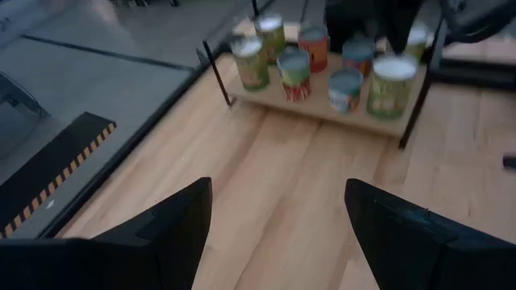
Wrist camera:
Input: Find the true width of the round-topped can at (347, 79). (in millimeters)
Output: Around 56 mm.
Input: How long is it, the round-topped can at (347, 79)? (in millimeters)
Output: Around 86 mm.
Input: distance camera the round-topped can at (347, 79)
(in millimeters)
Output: Around 492 mm.
